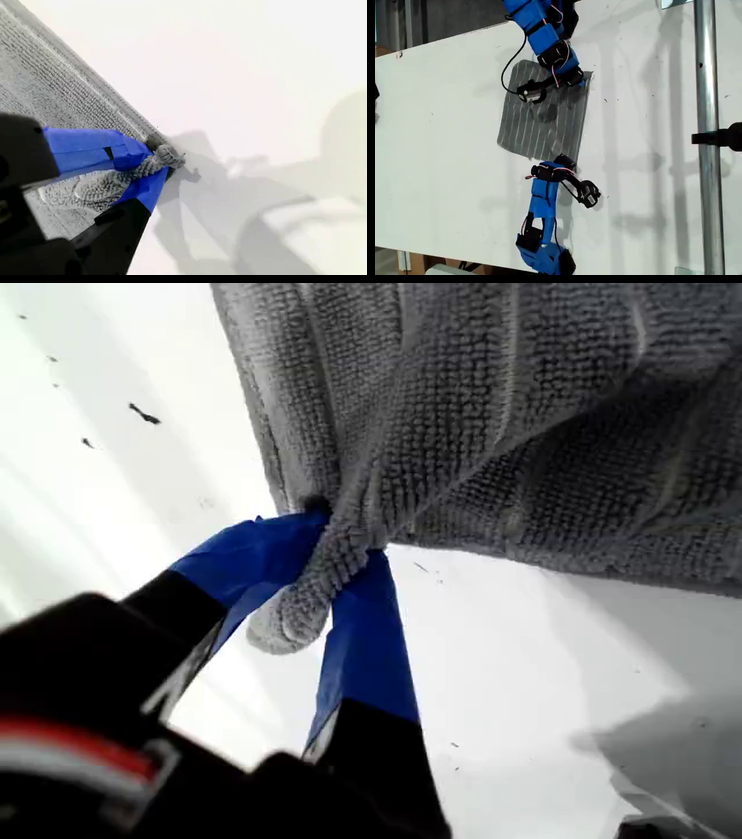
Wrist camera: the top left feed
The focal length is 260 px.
Does the gap between the lens and the surface at [200, 168] exceed 8.4 inches? Answer: no
Does the gap between the lens and the surface at [201, 76] exceed 2 inches? Answer: yes
Does the gap between the lens and the surface at [163, 77] exceed 3 inches? Answer: yes
Does the gap between the lens and the surface at [239, 81] exceed 10 inches? Answer: no
